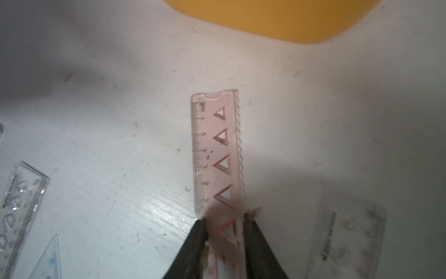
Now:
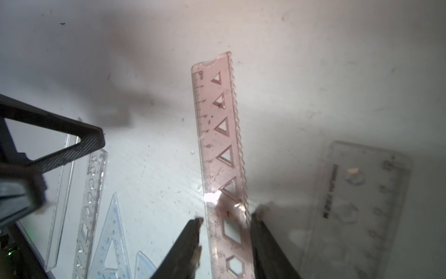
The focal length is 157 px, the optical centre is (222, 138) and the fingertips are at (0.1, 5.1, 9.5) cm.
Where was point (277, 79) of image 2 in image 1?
[285, 127]
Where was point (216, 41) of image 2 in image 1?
[227, 77]
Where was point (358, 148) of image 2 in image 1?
[350, 198]
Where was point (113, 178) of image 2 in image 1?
[55, 215]
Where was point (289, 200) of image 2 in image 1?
[293, 244]
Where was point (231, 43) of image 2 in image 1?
[243, 83]
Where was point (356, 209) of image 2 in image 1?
[349, 251]
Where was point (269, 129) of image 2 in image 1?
[273, 173]
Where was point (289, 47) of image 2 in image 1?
[297, 101]
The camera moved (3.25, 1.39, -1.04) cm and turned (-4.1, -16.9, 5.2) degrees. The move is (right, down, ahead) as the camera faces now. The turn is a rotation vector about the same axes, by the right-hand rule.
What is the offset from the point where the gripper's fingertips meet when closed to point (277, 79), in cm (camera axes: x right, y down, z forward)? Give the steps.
Same point in image 1: (285, 127)
Lens distortion: small
Corrected for the turn = (285, 127) rotated by (4.1, 16.9, -5.2) degrees = (347, 103)
Disparity in x = 347 - 277 = 70 px
Pixels from centre = 347 - 222 = 125 px
Depth = (focal length * move right - pixels from centre * move ahead) / disparity = (157 * 3.25 - 125 * (-1.04)) / 70 = (510.25 - (-130)) / 70 = 640.25 / 70 = 9.1 cm
Right of the camera ≈ 3.2 cm
Down from the camera ≈ -3.2 cm
Offset = (right, down, depth) - fingertips = (3.2, -3.2, 9.1) - (0.1, 5.1, 9.5) = (3.1, -8.3, -0.4) cm
Is that point where the fingertips would close? no
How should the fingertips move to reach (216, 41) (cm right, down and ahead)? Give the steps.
Same point in image 1: (227, 77)
Lens distortion: small
Corrected for the turn = (227, 77) rotated by (4.1, 16.9, -5.2) degrees = (269, 58)
Disparity in x = 269 - 216 = 53 px
Pixels from centre = 269 - 222 = 47 px
Depth = (focal length * move right - pixels from centre * move ahead) / disparity = (157 * 3.25 - 47 * (-1.04)) / 53 = (510.25 - (-48.88)) / 53 = 559.13 / 53 = 10.5 cm
Right of the camera ≈ -0.4 cm
Down from the camera ≈ -6.0 cm
Offset = (right, down, depth) - fingertips = (-0.4, -6.0, 10.5) - (0.1, 5.1, 9.5) = (-0.5, -11.1, 1.0) cm
Is that point where the fingertips would close? no
